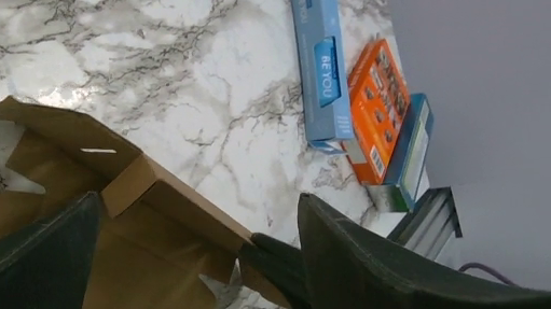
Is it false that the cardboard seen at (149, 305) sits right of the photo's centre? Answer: yes
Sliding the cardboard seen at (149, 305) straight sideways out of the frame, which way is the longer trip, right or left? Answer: right
